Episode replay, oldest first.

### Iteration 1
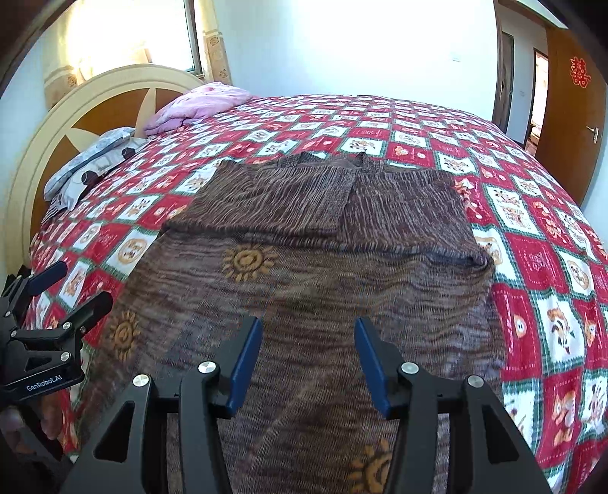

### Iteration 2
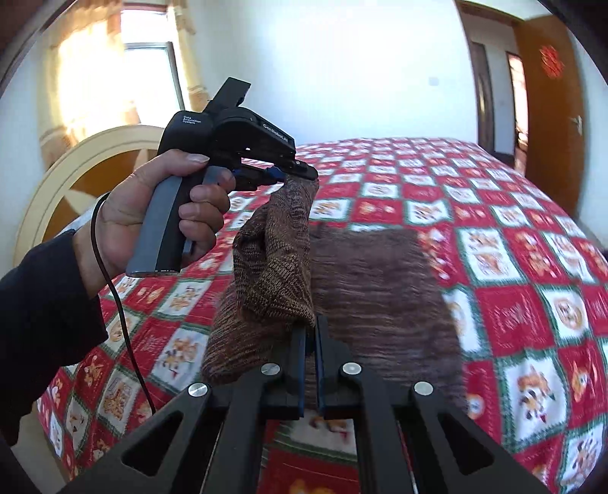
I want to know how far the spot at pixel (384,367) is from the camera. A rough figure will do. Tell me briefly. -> Roughly 7 inches.
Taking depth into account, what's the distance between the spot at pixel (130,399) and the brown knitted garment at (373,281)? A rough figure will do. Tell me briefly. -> approx 12 inches
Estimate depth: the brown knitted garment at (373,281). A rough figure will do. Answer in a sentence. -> It's 10 inches away.
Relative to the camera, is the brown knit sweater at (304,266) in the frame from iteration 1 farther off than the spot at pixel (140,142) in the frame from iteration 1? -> no
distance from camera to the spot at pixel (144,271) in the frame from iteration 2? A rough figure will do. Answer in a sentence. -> The spot at pixel (144,271) in the frame from iteration 2 sits about 5 inches away.
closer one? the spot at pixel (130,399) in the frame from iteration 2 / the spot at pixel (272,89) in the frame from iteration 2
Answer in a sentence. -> It looks like the spot at pixel (130,399) in the frame from iteration 2 is nearer.
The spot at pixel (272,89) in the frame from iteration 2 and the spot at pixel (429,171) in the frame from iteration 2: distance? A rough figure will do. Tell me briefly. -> About 75 inches, straight-line.
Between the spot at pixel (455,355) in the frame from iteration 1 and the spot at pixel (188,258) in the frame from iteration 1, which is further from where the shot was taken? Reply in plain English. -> Looks like the spot at pixel (188,258) in the frame from iteration 1.
